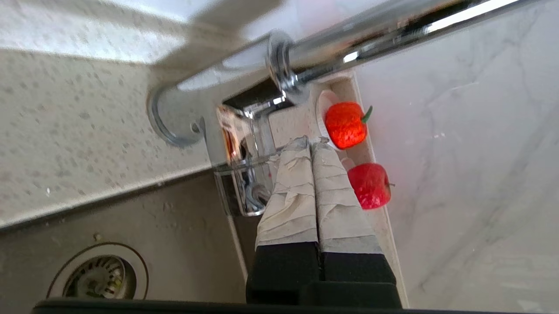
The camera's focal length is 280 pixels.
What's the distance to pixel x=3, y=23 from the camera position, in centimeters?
14.0cm
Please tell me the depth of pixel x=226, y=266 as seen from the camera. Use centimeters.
49.7cm
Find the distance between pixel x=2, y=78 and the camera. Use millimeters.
139mm
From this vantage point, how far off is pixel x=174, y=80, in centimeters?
22.3cm
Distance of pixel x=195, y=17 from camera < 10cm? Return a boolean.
False
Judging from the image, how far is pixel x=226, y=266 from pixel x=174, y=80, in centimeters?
37.2cm
